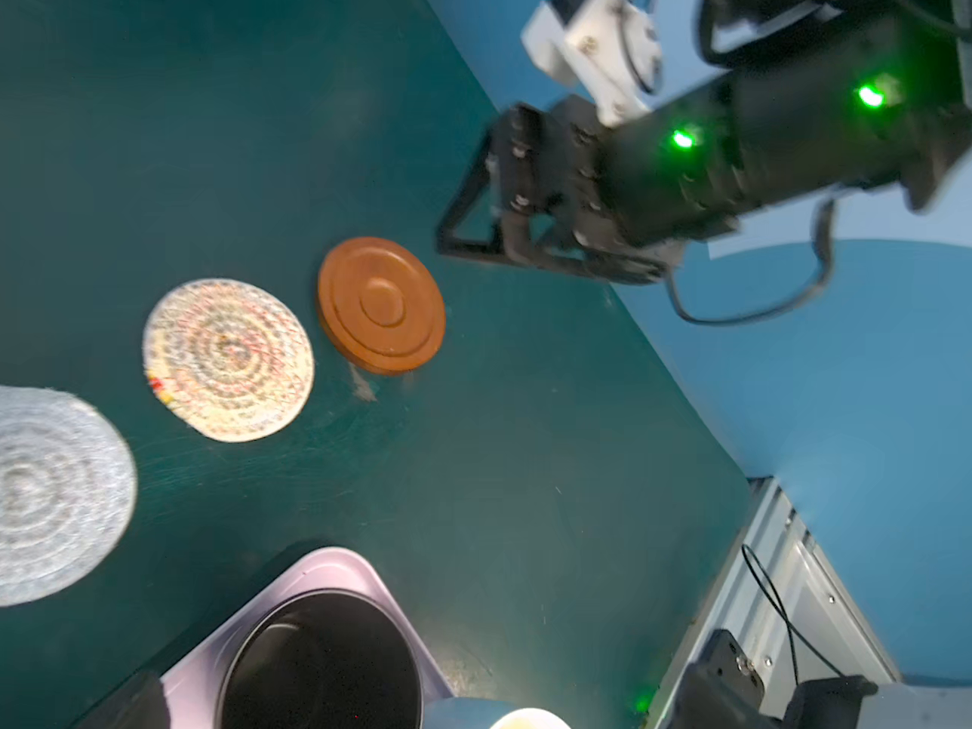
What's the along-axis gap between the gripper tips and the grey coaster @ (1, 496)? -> 0.147 meters.
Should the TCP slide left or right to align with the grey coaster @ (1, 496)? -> Left.
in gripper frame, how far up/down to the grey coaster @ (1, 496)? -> Down by 0.067 meters.
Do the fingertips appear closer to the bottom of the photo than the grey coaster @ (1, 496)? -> Yes.
